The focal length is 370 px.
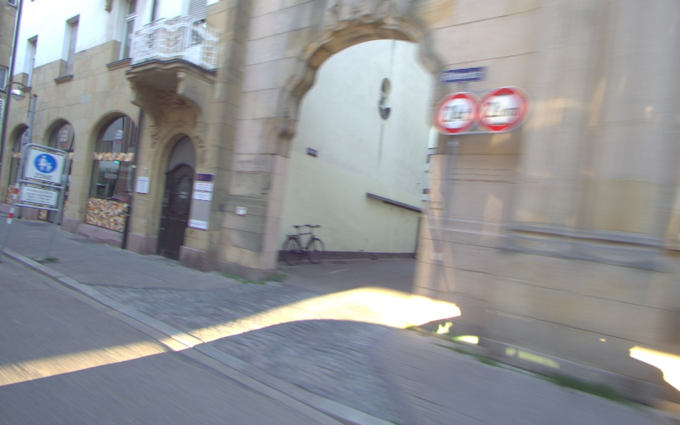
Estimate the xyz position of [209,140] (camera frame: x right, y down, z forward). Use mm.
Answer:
(-2880, -1525, 8216)

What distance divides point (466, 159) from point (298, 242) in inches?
219

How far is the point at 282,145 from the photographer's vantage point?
25.3 ft

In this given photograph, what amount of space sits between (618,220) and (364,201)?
968 centimetres

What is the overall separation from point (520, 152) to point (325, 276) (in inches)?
213

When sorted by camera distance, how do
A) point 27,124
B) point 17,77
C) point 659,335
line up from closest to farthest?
point 659,335 → point 27,124 → point 17,77

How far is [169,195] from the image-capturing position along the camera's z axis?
9.41m

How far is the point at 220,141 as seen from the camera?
804 centimetres

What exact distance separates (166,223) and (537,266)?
8445 millimetres

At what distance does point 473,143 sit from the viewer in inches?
214

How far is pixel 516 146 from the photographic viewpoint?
511 centimetres

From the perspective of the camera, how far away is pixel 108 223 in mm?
10917

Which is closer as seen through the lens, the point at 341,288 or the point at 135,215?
the point at 341,288

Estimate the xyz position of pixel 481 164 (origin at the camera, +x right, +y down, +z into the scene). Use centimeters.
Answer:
(202, -66, 535)

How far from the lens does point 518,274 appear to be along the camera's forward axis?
4.37 meters

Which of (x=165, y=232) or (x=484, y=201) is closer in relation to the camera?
(x=484, y=201)

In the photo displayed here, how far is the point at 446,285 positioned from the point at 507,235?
107 centimetres

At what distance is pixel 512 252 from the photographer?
4.42 m

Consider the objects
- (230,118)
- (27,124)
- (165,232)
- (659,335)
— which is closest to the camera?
(659,335)

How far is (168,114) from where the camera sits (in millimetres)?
9316

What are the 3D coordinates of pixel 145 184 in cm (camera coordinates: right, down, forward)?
(-501, -69, 953)

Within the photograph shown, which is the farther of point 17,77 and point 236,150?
point 17,77

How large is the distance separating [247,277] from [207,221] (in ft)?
5.00
